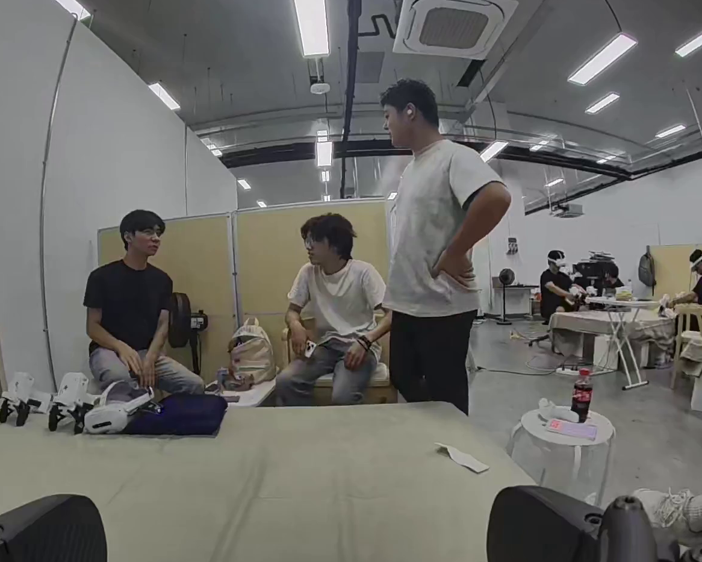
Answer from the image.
pixel <480, 257> range from camera - 7.49 metres.
pixel <495, 393> range from camera - 2.60 metres.
pixel <591, 364> range from camera - 3.20 metres.
pixel <301, 136> range from camera - 6.73 metres.
pixel <182, 244> range from camera - 2.06 metres.
pixel <8, 240> range from camera - 1.17 metres.
